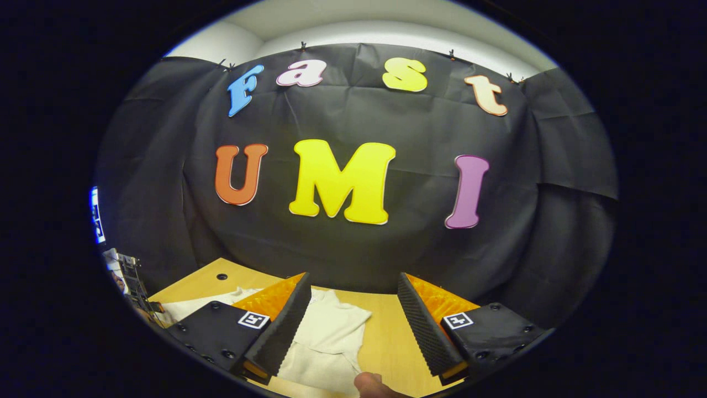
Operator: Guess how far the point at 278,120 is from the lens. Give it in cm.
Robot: Around 60.5cm.
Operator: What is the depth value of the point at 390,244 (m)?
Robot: Around 0.610m.
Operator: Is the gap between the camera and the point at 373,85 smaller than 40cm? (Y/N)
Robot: N.
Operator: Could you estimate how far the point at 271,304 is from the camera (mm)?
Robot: Around 84mm.
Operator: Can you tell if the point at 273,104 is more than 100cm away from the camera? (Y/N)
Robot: N.
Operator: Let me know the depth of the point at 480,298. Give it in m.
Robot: Around 0.605m.
